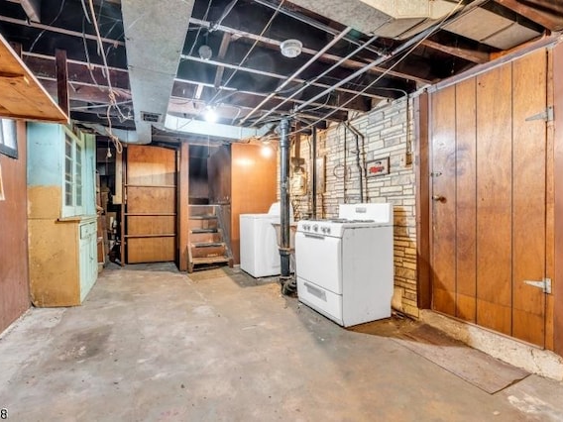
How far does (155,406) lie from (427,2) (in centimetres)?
281

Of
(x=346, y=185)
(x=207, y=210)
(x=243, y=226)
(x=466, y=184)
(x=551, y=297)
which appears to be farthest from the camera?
(x=207, y=210)

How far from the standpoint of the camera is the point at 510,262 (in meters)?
2.30

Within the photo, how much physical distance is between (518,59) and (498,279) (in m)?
1.69

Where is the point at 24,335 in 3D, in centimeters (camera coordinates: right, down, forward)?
(-231, 111, 253)

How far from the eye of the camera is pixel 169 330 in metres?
2.70

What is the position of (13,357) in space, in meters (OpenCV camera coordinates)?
(-2.05, 1.11, 2.15)

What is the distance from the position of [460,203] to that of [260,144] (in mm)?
3634

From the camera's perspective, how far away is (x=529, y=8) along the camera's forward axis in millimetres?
1876

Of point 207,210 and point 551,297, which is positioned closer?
point 551,297

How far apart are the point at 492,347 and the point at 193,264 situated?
13.6ft

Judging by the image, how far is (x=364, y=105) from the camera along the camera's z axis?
3.62 metres

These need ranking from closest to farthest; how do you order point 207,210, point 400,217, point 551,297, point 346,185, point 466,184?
point 551,297
point 466,184
point 400,217
point 346,185
point 207,210

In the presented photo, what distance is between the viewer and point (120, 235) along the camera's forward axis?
5.72m

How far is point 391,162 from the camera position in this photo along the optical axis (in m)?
3.28

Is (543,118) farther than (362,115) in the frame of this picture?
No

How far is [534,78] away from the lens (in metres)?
2.16

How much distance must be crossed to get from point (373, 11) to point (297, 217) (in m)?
3.55

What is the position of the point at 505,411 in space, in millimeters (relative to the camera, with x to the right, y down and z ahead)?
(1256, 1132, 1692)

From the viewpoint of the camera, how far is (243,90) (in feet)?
10.2

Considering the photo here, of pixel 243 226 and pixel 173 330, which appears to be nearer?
pixel 173 330

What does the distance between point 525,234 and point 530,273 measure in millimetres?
289

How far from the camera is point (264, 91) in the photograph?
125 inches
